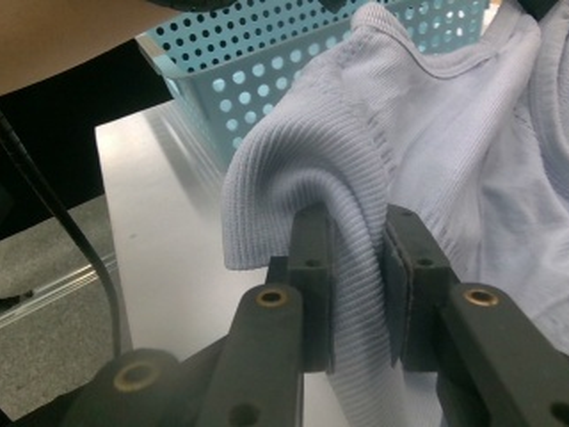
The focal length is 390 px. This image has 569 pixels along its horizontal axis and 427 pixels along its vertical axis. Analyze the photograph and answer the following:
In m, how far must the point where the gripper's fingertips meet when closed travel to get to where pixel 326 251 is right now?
0.033

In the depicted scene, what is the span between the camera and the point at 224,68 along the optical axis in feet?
0.852

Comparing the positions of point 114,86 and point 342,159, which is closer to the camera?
point 342,159

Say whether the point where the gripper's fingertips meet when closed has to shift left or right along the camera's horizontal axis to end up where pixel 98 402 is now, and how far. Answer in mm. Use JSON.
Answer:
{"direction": "left", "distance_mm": 43}

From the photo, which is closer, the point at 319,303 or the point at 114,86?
the point at 319,303

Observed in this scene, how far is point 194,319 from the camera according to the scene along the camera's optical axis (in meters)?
0.213

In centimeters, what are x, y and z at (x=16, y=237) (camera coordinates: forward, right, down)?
(150.8, -98.3, 8.9)

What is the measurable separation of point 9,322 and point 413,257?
1.424 m

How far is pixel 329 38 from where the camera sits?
0.914 ft

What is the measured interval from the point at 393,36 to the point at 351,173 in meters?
0.102

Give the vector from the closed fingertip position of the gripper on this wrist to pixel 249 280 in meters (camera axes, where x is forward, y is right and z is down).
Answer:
(0.113, -0.038, 0.032)

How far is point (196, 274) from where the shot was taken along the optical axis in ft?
0.777

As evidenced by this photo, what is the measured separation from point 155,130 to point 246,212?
321 millimetres

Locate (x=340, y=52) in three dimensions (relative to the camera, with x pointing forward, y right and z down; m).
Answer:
(0.165, 0.024, -0.069)

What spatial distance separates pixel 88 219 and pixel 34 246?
20.4cm

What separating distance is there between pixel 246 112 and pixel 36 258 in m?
1.383

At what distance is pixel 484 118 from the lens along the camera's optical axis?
16.9cm

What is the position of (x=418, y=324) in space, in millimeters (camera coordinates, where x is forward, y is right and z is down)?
(74, 27, 22)

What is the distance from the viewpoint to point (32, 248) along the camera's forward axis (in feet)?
4.705

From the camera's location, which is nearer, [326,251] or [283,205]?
[326,251]

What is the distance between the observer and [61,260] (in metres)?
1.343

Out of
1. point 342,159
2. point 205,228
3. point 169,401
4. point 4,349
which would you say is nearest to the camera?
point 169,401

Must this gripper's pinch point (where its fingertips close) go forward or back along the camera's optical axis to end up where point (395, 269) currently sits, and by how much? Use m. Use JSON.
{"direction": "back", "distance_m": 0.030}

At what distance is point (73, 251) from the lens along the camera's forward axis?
1364 millimetres

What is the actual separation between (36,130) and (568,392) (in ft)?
4.323

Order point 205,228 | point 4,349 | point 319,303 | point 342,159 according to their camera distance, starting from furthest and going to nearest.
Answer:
point 4,349, point 205,228, point 342,159, point 319,303

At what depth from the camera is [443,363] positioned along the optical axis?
2.76 inches
